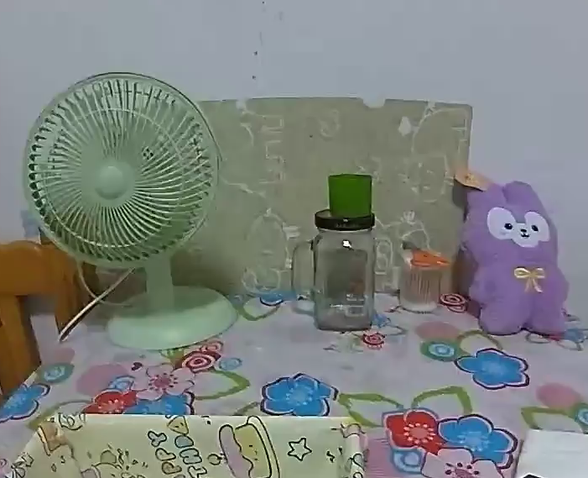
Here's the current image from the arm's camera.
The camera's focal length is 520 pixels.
* **3D dist the spot at <517, 433> to the spot at <413, 359>:** 160 mm
* **distance from the spot at <241, 97> to the spot at <211, 72>:** 56 mm
* **camera depth of the spot at <241, 97>:** 703 mm
* **closest between the spot at <413, 359> and the spot at <465, 307>:** the spot at <413, 359>
* **farther of the spot at <21, 354> and the spot at <292, 400>:** the spot at <21, 354>
* **camera-nearest of the spot at <517, 433> and the spot at <211, 72>:** the spot at <517, 433>
